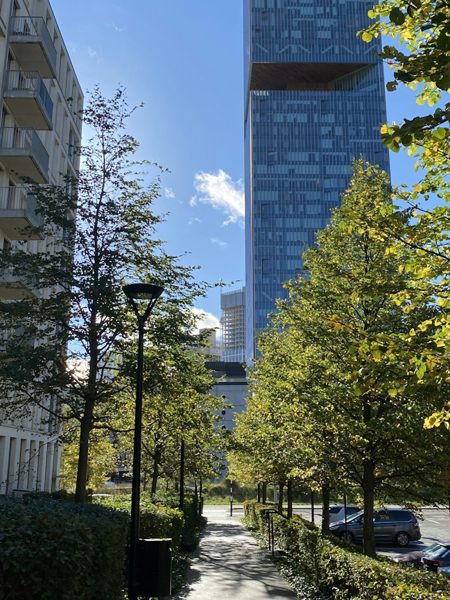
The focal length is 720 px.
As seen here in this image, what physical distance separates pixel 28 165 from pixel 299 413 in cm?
2197

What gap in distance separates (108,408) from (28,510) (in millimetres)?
10623

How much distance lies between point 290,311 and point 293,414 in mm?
3930

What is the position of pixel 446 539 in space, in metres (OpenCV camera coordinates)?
(10.24, 11.04, 33.63)

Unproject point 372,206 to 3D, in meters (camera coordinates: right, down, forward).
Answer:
(2.59, -1.64, 12.44)

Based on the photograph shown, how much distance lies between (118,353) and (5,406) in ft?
10.1

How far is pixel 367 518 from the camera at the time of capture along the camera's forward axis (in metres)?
14.0

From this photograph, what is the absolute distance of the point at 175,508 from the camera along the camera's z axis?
2384cm

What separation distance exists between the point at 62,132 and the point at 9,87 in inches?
394

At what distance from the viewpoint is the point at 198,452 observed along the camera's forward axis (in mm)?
29768

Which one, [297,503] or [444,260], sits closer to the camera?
[444,260]

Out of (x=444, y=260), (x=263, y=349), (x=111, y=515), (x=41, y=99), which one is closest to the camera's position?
(x=444, y=260)

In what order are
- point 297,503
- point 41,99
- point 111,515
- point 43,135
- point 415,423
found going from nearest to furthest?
point 111,515 → point 415,423 → point 41,99 → point 43,135 → point 297,503

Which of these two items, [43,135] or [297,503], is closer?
[43,135]

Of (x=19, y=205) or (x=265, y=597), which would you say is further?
(x=19, y=205)

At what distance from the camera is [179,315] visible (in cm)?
1591

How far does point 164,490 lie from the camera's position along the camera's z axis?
37143mm

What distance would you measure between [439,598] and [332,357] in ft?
21.4

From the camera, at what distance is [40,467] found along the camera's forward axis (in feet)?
133

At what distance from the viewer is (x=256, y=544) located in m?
25.2

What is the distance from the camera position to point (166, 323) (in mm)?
15686

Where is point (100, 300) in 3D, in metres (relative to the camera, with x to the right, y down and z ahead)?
(-2.62, 0.01, 15.19)

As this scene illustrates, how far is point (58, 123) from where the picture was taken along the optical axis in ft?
134
